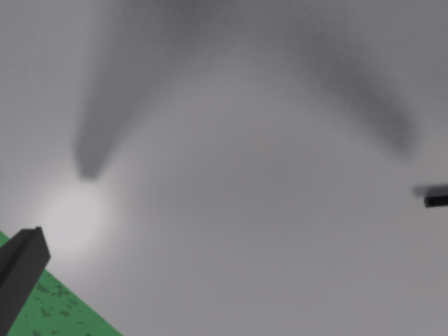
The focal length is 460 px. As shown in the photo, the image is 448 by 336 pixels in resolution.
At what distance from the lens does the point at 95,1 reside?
10.0 cm

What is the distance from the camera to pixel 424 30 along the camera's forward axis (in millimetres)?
99

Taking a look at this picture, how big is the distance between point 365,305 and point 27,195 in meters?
0.100

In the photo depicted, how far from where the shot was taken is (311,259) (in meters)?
0.130

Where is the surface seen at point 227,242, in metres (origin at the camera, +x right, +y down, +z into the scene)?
(0.001, 0.020, 0.128)

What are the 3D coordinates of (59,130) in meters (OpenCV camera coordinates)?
(-0.039, -0.009, 0.115)

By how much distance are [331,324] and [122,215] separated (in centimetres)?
7.1

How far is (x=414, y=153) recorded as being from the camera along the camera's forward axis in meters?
0.113

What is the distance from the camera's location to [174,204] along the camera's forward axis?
4.84 inches

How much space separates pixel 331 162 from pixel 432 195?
29 mm

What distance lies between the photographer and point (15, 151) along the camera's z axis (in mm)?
118

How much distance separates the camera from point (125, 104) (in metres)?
0.111

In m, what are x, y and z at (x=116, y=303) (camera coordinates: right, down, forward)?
(-0.031, 0.040, 0.140)

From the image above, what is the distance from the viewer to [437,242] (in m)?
0.125

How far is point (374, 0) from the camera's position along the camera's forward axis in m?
0.097
